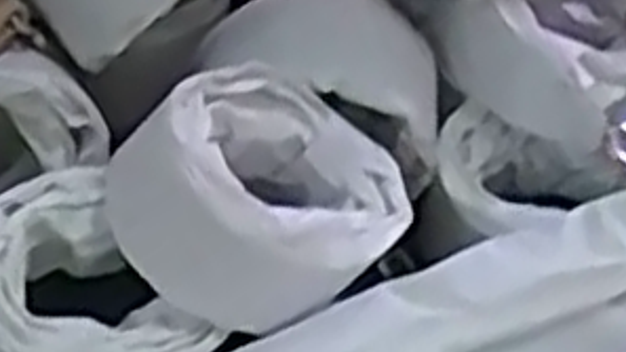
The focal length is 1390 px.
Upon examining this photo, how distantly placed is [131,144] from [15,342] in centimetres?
8.4

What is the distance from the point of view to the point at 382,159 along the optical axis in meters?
0.52

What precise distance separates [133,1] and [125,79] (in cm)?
9.6

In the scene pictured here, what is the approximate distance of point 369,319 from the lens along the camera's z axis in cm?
47.1

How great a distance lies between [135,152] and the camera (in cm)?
49.1

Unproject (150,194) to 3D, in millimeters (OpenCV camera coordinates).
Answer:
(-58, 7, 493)

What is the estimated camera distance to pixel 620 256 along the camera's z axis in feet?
1.56

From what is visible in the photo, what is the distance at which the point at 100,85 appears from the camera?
0.56 metres

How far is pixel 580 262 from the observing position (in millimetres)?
478

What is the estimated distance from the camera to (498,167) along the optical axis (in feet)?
1.86

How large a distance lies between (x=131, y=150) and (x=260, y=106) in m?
0.05

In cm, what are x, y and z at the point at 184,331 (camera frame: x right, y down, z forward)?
(-4.4, 5.4, 47.6)

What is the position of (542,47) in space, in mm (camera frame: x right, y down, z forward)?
(84, -47, 516)

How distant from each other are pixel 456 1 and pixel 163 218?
14.2 centimetres

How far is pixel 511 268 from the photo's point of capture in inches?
19.03

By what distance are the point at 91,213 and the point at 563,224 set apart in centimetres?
16.7

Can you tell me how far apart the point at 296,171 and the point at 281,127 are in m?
0.03

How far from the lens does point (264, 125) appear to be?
19.31 inches
